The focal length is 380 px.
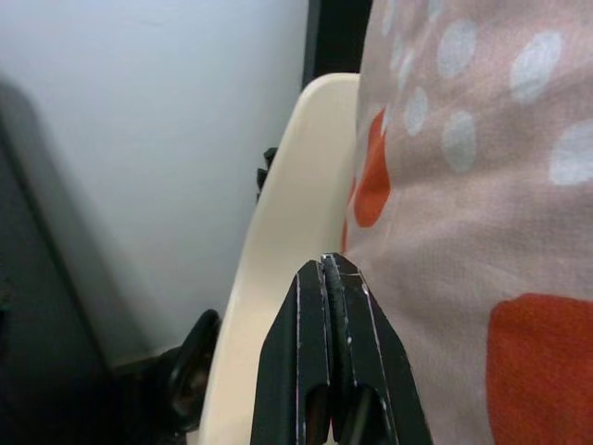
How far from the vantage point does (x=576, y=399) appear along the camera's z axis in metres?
0.082

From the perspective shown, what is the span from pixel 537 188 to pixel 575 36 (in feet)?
0.122

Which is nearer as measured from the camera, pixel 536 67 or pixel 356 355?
pixel 356 355

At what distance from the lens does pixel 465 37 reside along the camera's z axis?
0.436ft

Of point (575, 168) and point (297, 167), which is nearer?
point (575, 168)

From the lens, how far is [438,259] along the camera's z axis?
125 millimetres

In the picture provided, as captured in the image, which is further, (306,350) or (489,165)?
(489,165)

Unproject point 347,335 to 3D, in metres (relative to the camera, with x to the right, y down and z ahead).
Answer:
(0.009, 0.022, 0.073)

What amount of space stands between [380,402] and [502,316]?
0.041m

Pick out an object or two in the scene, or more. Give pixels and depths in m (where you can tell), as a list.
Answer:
- pillow [464, 233]: 0.116 m
- chair [279, 240]

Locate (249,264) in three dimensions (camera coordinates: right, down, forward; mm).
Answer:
(-64, 55, 482)

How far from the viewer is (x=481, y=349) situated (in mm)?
102

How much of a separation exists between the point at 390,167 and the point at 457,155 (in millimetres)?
47

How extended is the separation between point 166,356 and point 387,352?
834 millimetres

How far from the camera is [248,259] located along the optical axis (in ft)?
1.577

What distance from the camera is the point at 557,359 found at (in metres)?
0.086

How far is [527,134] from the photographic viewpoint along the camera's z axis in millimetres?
102

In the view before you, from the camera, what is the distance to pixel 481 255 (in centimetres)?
11.1
